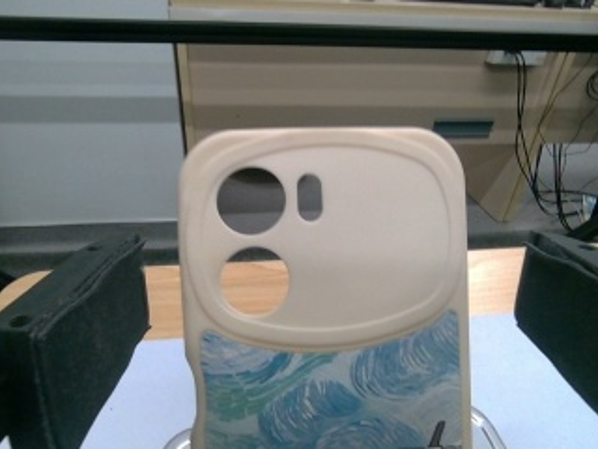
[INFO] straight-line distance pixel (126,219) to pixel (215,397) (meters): 1.3
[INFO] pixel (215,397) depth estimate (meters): 0.1
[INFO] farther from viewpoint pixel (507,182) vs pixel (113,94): pixel (507,182)
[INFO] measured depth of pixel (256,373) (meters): 0.1
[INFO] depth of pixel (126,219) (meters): 1.3
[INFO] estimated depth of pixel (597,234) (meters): 1.4
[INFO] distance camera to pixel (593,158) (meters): 1.5
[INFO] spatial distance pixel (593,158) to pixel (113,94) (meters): 1.7
